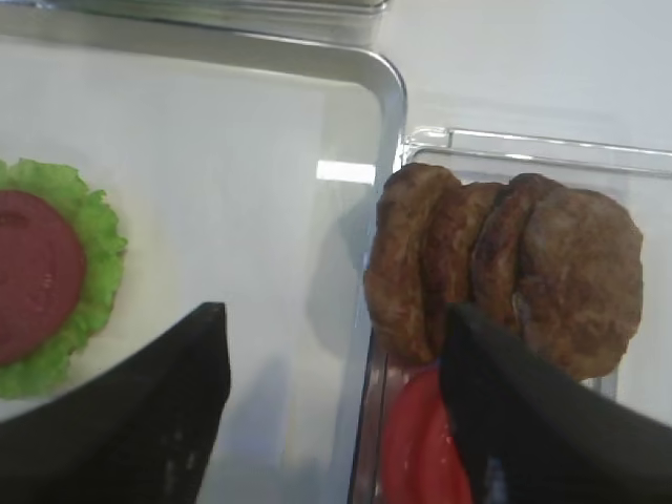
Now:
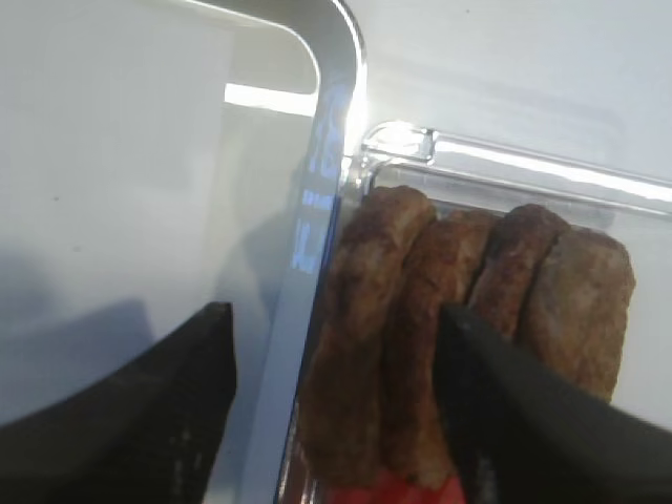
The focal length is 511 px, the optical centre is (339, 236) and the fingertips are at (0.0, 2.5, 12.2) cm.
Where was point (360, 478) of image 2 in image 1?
[408, 339]
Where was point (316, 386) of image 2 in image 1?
[371, 267]
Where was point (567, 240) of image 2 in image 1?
[555, 192]
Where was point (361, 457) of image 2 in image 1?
[406, 319]
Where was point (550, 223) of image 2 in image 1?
[542, 182]
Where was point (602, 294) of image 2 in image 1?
[579, 221]
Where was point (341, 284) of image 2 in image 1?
[383, 206]
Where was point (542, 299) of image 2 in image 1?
[532, 226]
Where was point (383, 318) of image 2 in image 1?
[415, 235]
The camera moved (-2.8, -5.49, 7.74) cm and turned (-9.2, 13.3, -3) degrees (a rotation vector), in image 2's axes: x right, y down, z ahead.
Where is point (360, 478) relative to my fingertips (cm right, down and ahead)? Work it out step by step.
Match in image 1: (408, 339)
Lens distortion: small
Corrected for the turn = (408, 339) rotated by (9.2, -13.3, 3) degrees = (285, 255)
Shift in y = 255 - 478 = -223 px
Pixels from centre = 255 - 236 = 19 px
Depth = (focal length × move down - pixels from centre × move ahead) / shift = (511 × (-5.49) - 19 × 7.74) / (-223) = (-2805.39 - 147.06) / (-223) = -2952.45 / (-223) = 13.2 cm
Right of the camera = (x - centre x) × depth / focal length = (360 - 339) × 13.2 / 511 = 0.5 cm
Down from the camera = (y - centre y) × depth / focal length = (478 - 236) × 13.2 / 511 = 6.3 cm
Offset = (right, down, depth) - fingertips = (0.5, 6.3, 13.2) - (0.0, 2.5, 12.2) = (0.5, 3.8, 1.0) cm
Between the fingers? no
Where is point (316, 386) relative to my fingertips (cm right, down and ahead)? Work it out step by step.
Match in image 1: (371, 267)
Lens distortion: small
Corrected for the turn = (371, 267) rotated by (9.2, -13.3, 3) degrees = (252, 183)
Shift in y = 183 - 386 = -203 px
Pixels from centre = 183 - 236 = -53 px
Depth = (focal length × move down - pixels from centre × move ahead) / shift = (511 × (-5.49) - (-53) × 7.74) / (-203) = (-2805.39 - (-410.22)) / (-203) = -2395.17 / (-203) = 11.8 cm
Right of the camera = (x - centre x) × depth / focal length = (316 - 339) × 11.8 / 511 = -0.5 cm
Down from the camera = (y - centre y) × depth / focal length = (386 - 236) × 11.8 / 511 = 3.5 cm
Offset = (right, down, depth) - fingertips = (-0.5, 3.5, 11.8) - (0.0, 2.5, 12.2) = (-0.5, 1.0, -0.4) cm
Between the fingers? yes
